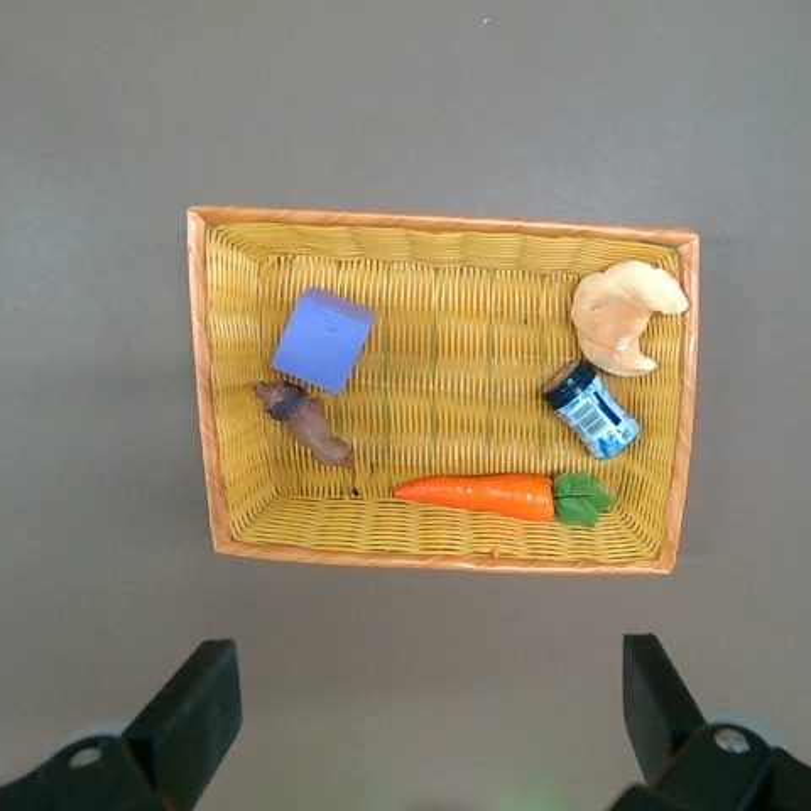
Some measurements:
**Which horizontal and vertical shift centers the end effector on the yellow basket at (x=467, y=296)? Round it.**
Right by 1 cm and up by 11 cm.

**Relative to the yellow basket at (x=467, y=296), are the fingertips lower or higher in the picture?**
Lower.

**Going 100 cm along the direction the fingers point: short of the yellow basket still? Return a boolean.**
False

